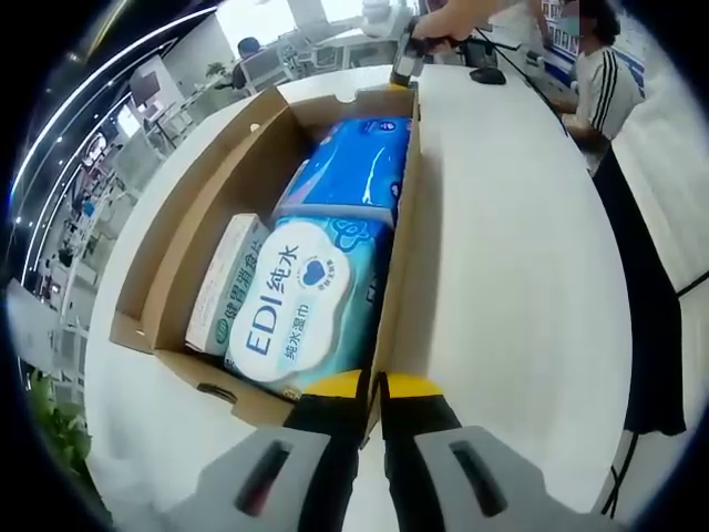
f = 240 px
<question>What is the depth value of the blue soft pack seen at [353, 164] in centimeters?</question>
<answer>18.1</answer>
<question>What is the depth value of the slim pale carton seen at [226, 282] in centimeters?</question>
<answer>14.9</answer>
<question>What is the depth value of the broad white table seen at [510, 255] in centimeters?</question>
<answer>18.6</answer>
<question>What is the depth value of the surface at [500, 255] in centimeters?</question>
<answer>18.8</answer>
<question>What is the depth value of the surface at [479, 327] in centimeters?</question>
<answer>16.7</answer>
<question>What is the depth value of the surface at [318, 321] in centimeters?</question>
<answer>12.8</answer>
<question>Of the surface at [455, 257] and the surface at [183, 180], which has the smaller depth?</question>
<answer>surface at [455, 257]</answer>
